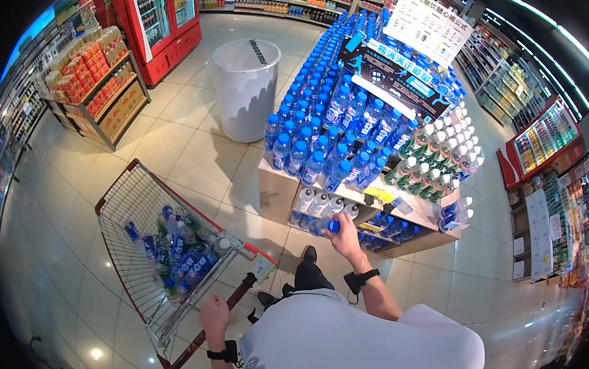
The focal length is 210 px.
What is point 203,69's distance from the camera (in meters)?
2.15

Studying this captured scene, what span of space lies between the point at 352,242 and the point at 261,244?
3.560 feet

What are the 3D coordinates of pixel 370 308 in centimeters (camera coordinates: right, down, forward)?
(20.0, 32.9, 46.6)

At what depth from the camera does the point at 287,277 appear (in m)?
1.38

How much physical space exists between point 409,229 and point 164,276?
51.19 inches

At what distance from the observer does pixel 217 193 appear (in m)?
1.58

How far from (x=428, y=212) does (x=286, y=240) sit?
102.6 cm

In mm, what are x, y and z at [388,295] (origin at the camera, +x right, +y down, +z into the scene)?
(244, 289, 453)

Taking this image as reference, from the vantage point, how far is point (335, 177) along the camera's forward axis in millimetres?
810

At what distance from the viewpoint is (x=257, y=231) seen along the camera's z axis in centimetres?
154.5

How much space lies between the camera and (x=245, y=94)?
4.266ft

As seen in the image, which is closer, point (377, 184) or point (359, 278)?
point (359, 278)

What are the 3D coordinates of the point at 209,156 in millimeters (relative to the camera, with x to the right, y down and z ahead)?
(-734, -244, 1705)

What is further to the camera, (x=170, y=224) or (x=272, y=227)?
(x=272, y=227)

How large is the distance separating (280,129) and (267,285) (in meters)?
1.07

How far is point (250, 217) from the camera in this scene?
5.063 ft

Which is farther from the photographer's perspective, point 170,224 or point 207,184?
point 207,184

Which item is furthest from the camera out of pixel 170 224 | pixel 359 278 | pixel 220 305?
pixel 170 224

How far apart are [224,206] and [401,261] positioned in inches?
59.77

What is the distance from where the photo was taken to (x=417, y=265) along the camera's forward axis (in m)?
1.51

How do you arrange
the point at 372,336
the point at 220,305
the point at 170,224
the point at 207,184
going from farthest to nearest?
1. the point at 207,184
2. the point at 170,224
3. the point at 220,305
4. the point at 372,336

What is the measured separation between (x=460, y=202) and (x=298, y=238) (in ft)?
3.75

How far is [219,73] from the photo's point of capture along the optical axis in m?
1.16
